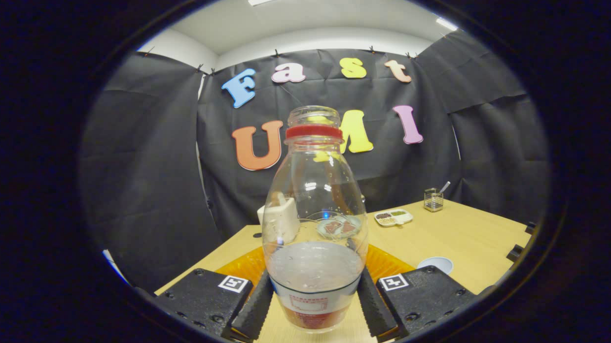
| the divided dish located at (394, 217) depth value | 23.4 in |
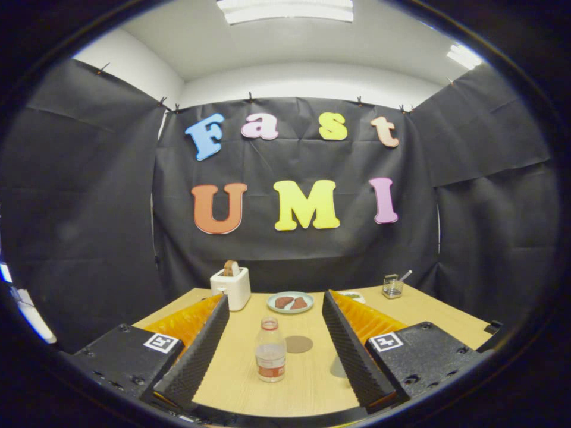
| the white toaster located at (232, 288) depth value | 26.1 in |
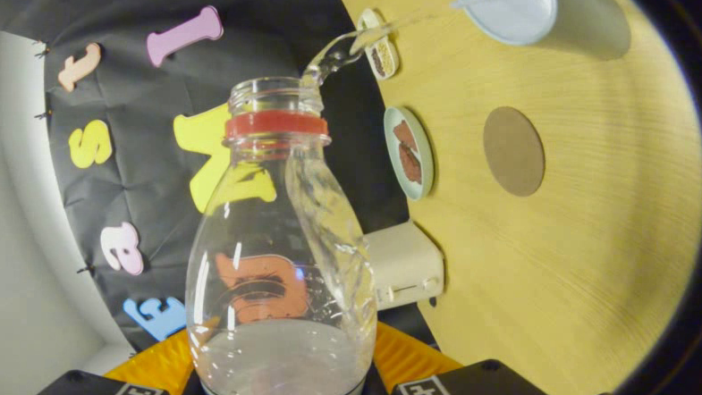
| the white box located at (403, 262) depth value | 20.6 in |
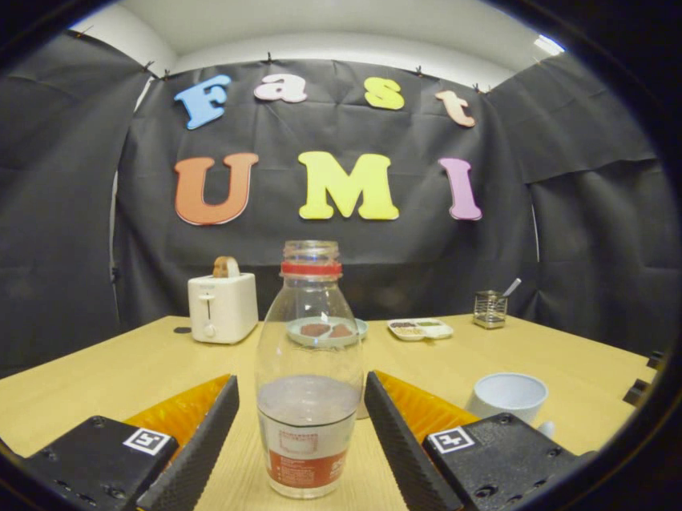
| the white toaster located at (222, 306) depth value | 19.5 in |
